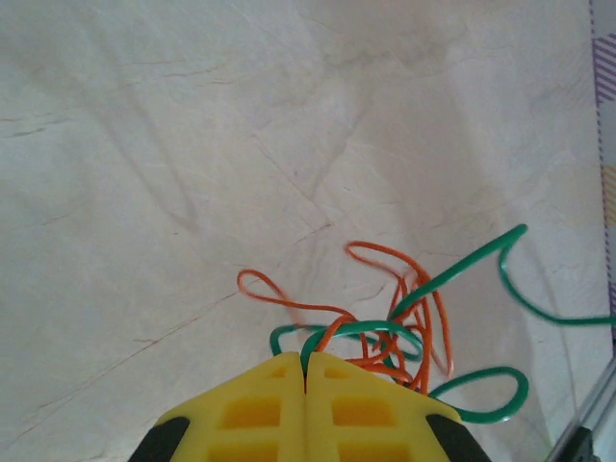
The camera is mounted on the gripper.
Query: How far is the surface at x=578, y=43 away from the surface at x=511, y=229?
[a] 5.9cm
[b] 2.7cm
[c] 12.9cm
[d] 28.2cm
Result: [d]
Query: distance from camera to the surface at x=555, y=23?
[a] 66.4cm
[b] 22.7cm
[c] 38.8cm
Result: [c]
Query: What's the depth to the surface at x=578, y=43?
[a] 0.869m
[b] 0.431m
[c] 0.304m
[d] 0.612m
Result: [b]
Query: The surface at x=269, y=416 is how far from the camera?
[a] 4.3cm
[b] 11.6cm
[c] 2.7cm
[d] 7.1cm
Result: [d]
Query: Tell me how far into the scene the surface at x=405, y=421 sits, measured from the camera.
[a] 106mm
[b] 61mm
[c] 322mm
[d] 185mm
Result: [b]
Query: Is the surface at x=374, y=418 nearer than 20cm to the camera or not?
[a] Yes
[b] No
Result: [a]
